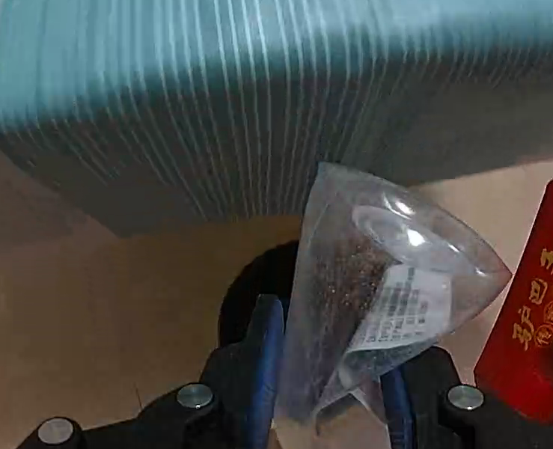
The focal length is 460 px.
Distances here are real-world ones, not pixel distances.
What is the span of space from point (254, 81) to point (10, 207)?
13.2 centimetres

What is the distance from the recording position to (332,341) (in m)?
0.094

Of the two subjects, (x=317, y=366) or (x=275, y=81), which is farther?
(x=275, y=81)

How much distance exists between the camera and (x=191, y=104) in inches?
5.25

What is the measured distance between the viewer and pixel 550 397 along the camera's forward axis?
118 mm

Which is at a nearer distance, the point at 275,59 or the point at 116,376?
the point at 275,59

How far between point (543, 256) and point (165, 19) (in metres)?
0.126

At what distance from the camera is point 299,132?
0.167 meters

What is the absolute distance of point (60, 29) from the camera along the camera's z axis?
4.36 inches

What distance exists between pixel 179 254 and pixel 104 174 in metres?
0.595

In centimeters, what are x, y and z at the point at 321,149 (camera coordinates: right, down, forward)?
(1.8, -3.0, 18.5)

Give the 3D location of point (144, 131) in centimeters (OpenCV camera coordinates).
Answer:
(-4.3, -3.0, 14.3)

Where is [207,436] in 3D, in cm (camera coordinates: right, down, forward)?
(-1.3, 3.8, 7.7)

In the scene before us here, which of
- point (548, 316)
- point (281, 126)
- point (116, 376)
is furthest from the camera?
point (116, 376)

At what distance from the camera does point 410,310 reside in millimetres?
87

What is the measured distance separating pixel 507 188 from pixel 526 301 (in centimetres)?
75.9

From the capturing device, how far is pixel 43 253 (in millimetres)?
746

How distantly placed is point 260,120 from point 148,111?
39mm

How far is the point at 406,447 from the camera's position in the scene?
73 millimetres

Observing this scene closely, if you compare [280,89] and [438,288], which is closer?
[438,288]

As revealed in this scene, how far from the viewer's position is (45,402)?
2.303 ft

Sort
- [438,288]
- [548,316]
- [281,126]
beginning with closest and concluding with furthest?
[438,288] < [548,316] < [281,126]

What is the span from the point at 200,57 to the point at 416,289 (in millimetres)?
79
